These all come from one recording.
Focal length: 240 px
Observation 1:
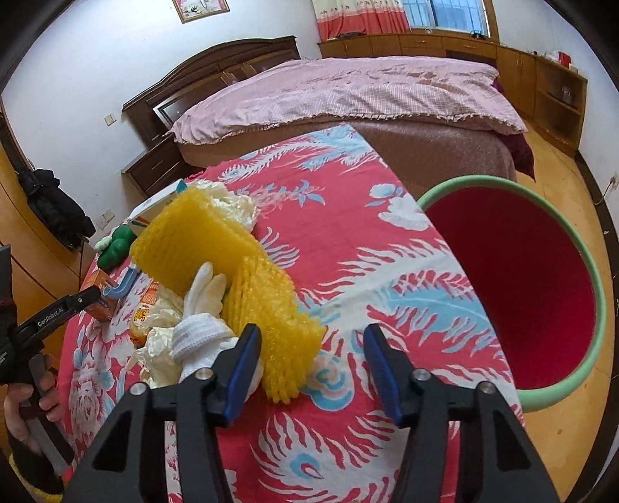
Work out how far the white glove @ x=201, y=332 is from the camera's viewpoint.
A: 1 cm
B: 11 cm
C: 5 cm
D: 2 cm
B

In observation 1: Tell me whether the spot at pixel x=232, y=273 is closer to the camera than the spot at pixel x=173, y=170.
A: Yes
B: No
A

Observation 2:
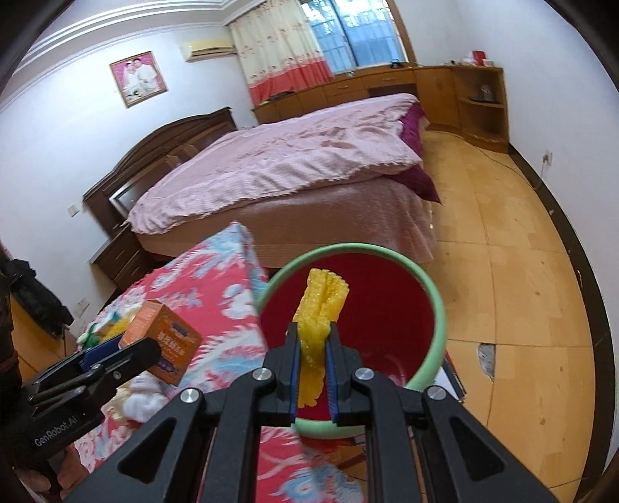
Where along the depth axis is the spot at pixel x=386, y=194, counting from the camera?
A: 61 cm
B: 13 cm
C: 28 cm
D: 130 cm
A

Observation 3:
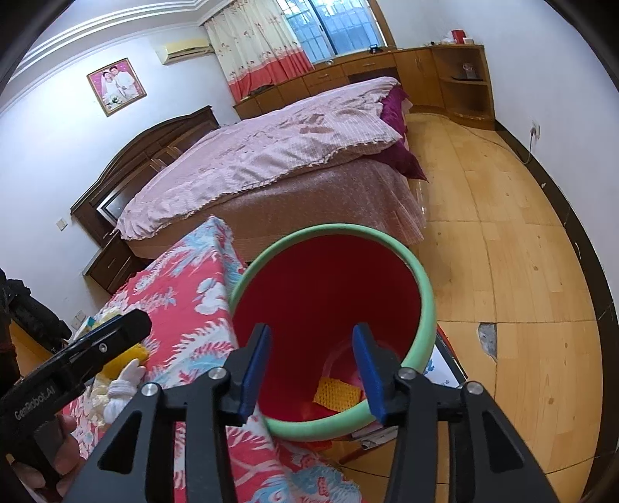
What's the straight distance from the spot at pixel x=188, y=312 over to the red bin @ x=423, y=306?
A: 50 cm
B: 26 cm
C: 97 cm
B

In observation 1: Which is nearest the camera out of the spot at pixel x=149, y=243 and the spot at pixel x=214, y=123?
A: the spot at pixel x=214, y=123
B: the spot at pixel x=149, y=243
B

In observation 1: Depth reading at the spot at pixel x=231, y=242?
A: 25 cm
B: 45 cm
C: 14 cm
C

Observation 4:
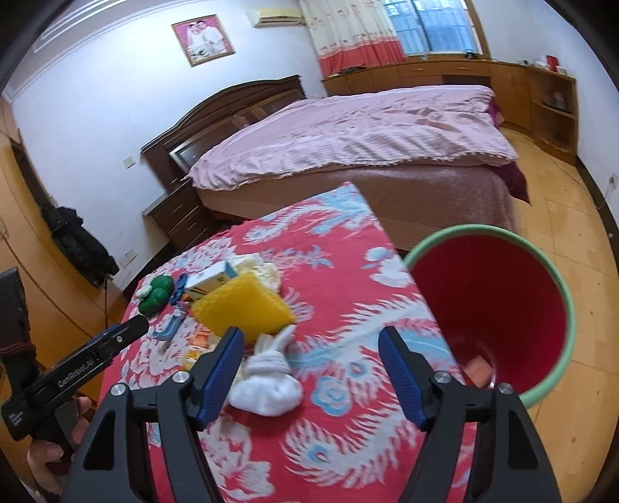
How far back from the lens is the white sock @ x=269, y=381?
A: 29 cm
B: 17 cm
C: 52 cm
B

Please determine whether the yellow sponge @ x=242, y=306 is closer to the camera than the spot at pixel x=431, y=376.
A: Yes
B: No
B

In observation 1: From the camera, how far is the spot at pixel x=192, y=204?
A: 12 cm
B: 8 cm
A

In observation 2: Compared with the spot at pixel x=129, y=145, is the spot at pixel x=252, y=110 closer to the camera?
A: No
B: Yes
A

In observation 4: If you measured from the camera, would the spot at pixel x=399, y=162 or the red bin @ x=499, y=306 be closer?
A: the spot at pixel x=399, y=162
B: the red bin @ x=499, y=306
B

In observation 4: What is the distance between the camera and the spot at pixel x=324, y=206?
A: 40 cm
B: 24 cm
A

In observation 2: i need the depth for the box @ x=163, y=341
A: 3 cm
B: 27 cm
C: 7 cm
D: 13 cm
D

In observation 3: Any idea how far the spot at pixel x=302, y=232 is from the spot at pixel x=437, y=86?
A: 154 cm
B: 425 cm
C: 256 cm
C

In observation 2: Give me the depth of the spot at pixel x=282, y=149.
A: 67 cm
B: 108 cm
B

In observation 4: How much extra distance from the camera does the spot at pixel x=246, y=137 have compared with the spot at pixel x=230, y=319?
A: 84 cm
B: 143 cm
B

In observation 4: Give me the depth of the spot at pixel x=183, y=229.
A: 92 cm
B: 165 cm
B

